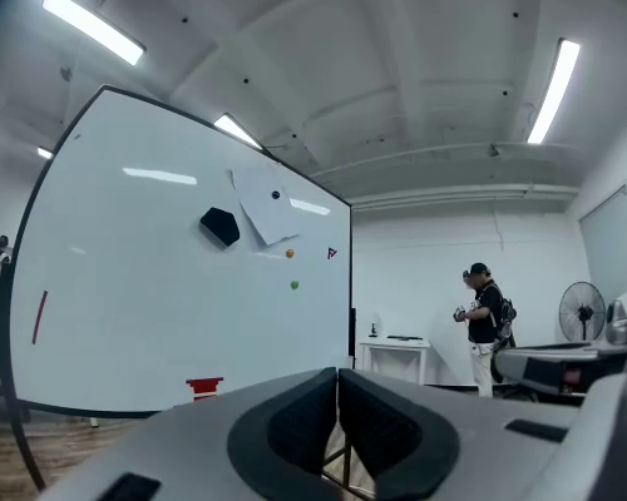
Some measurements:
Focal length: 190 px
Length of the straight line joining the surface at 216,387 and the surface at 236,110 (centimeters)?

Around 331 cm.

For this image, determine the depth of the surface at 423,201. Answer in centimeters.

Around 255 cm.

For this photo, is the surface at 361,148 or the surface at 454,197 closer to the camera?

The surface at 454,197.

Which has the larger distance to the camera, the surface at 236,110 or the surface at 216,387?

The surface at 236,110.

Quick one: depth of the surface at 452,258 (centimeters)?

Around 243 cm.

How far away does the surface at 375,317 sit from the point where this was shot (centimeters)?

Around 275 cm.

Report the point-to-point distance between the surface at 375,317 and the surface at 452,258. Answer in centimeters.

Around 152 cm.

